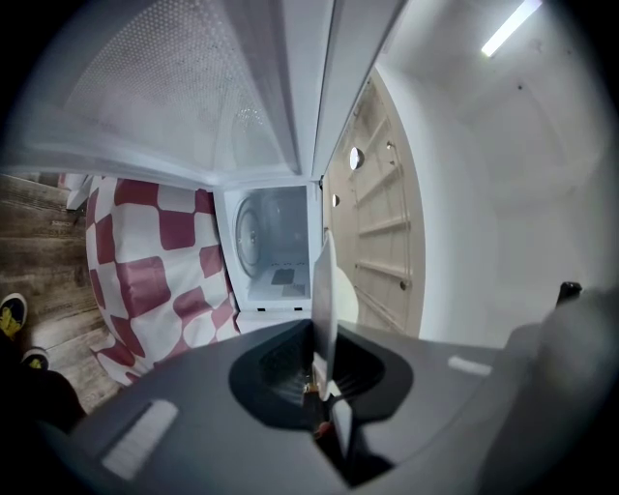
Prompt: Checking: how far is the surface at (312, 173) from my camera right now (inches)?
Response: 9.1

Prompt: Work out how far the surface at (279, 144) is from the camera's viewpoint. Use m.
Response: 0.139

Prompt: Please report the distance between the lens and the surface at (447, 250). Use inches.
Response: 53.0

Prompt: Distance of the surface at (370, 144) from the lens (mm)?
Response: 3722

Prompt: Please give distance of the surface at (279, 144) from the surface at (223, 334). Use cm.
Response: 42.6

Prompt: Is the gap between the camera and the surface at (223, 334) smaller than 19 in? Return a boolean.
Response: True

